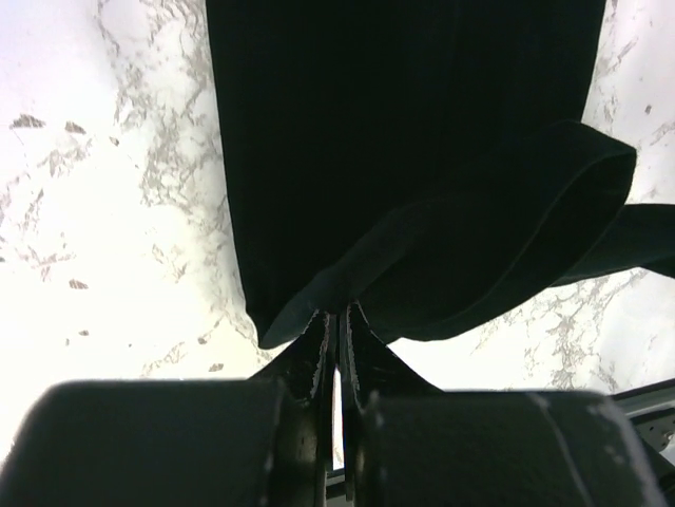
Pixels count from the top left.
distance from camera to the point at <418, 42> (mm)? Number only.
=> 236
Which object lies further away from the lens, the point at <276, 38> or the point at <401, 143>?
=> point at <401, 143>
Straight-line distance, the point at <166, 202> to the point at <401, 143> (mm)? Number only.
=> 146
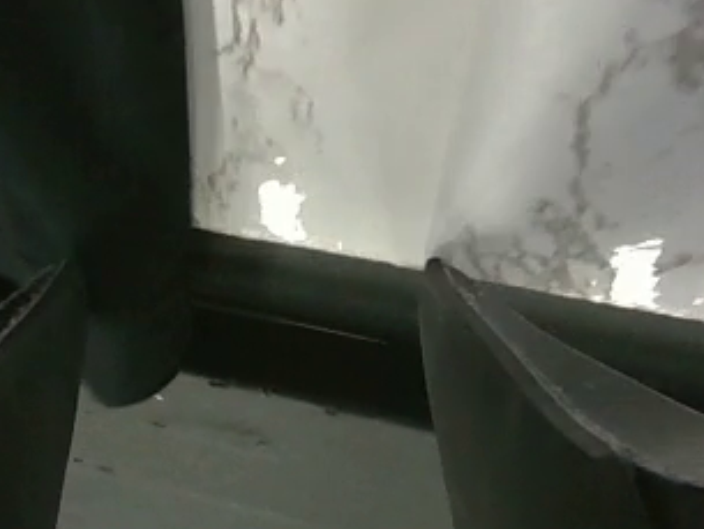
distance from camera to the point at <303, 373> (mm)? Number only.
=> 178
Which object lies further away from the lens, the point at <412, 139> or the point at <294, 398>?
=> point at <294, 398>
Straight-line distance, the point at <649, 169> to the point at <282, 100> (mm)? Number only.
=> 54
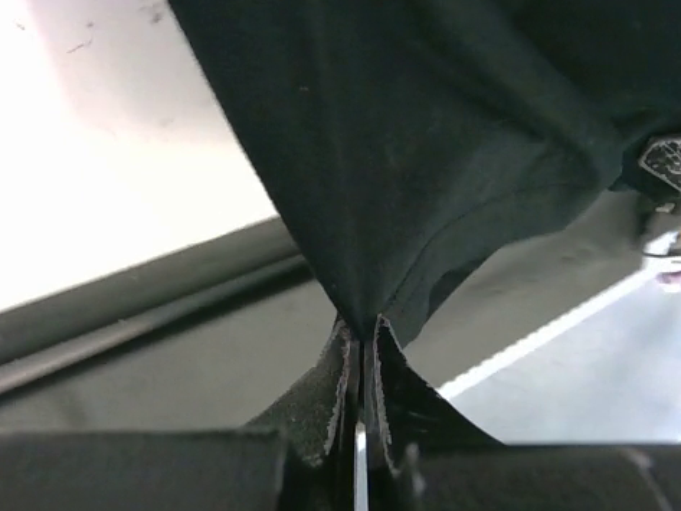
distance from camera to the point at <464, 432> (mm)? Number only.
=> 79
Which object lies further away from the lens, the point at <638, 202> or the point at <48, 202>?
=> point at <638, 202>
Straight-line distance, the point at <464, 432> to the point at <212, 187> (mm)? Number only.
=> 151
